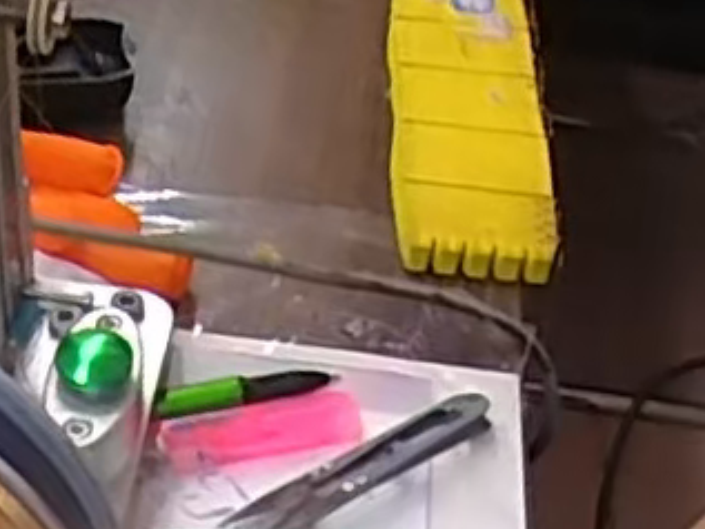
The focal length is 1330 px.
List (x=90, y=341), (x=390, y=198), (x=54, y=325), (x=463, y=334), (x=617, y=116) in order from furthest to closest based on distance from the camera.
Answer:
(x=617, y=116)
(x=390, y=198)
(x=463, y=334)
(x=54, y=325)
(x=90, y=341)

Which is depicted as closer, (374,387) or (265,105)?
(374,387)

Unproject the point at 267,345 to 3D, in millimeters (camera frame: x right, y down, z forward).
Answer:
(-30, 29, 471)

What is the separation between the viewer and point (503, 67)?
1.994 ft

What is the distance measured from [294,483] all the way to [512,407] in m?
0.08

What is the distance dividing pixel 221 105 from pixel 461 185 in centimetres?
11.7

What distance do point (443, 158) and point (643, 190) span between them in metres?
1.14

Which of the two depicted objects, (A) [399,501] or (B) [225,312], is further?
(B) [225,312]

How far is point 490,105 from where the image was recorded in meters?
0.59

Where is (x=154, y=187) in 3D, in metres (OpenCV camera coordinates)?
(-0.082, -0.032, 0.543)

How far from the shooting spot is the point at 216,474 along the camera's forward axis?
0.42 meters

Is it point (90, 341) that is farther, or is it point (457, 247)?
point (457, 247)

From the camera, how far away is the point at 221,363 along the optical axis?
0.45 metres

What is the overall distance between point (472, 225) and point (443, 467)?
116 mm

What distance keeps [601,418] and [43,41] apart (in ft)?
3.30

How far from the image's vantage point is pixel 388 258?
52.4cm

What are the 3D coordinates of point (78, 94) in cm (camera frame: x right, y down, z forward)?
(-11.6, -7.2, 55.4)

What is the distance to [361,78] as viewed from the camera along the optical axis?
627 mm

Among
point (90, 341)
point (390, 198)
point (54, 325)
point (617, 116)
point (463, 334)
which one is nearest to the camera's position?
point (90, 341)

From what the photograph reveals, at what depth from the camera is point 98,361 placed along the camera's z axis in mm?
382

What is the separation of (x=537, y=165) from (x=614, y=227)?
1.14m

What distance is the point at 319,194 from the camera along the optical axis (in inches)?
21.47

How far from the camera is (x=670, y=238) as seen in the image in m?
1.69
